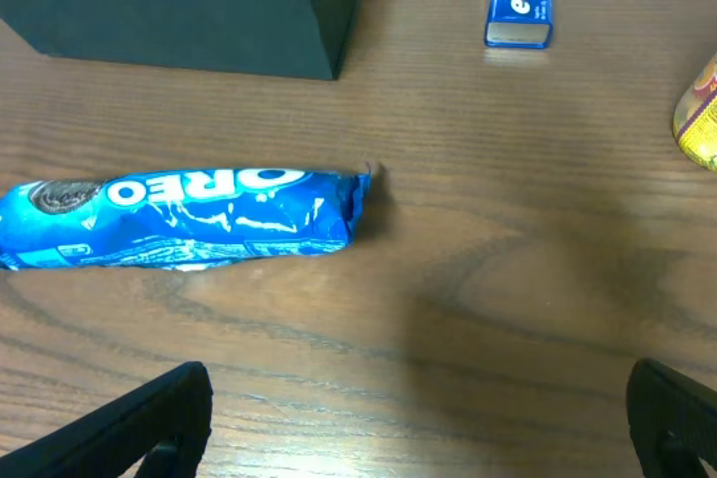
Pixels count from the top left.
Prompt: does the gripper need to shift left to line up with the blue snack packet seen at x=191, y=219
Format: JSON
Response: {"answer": true}

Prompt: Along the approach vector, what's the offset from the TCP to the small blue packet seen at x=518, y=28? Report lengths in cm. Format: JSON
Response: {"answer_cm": 20.8}

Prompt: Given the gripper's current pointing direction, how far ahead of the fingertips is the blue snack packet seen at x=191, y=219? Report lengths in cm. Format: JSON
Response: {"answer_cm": 9.7}

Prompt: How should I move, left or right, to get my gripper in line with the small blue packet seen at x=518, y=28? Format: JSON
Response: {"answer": "right"}

